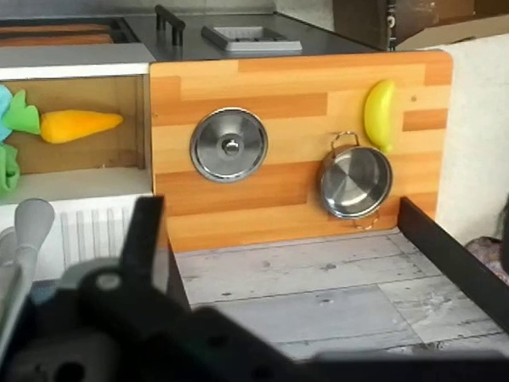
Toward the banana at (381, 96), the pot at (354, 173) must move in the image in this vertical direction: up.
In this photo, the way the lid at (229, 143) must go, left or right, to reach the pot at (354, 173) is right.
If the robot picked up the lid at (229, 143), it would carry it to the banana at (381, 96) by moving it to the right in the frame.
